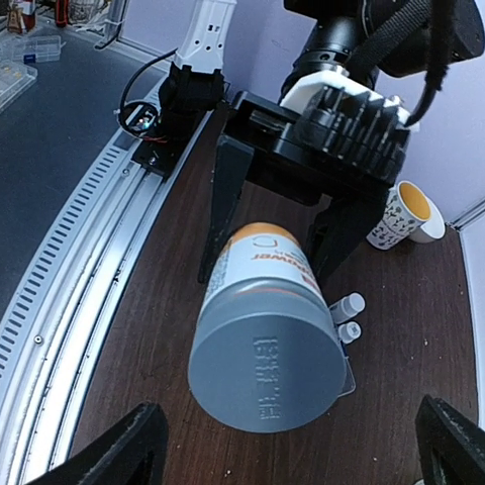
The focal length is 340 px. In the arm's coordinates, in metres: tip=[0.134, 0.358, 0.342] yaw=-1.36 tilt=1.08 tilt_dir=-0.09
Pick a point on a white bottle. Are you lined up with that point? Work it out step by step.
White bottle: at (344, 310)
Going straight down, the gripper lands at: (270, 425)
Offset right in the image ~ 0.246 m
Offset up in the image ~ 0.185 m
Image right, in the arm's axes = (cos(yaw), sin(yaw)) = (cos(-1.36), sin(-1.36)) = (0.209, -0.978)
Image up, in the arm's axes = (-sin(yaw), cos(yaw)) = (0.978, 0.209)
Move = offset right * image right + offset up * image up = 0.246 * (0.209, -0.978) + 0.185 * (0.978, 0.209) = (0.232, -0.202) m
New position = tip + move = (0.134, 0.358) + (0.232, -0.202) = (0.366, 0.156) m
Distance to move = sqrt(0.232**2 + (-0.202)**2) = 0.308 m
Lined up (within 0.02 m)? 0.308 >= 0.02, so no
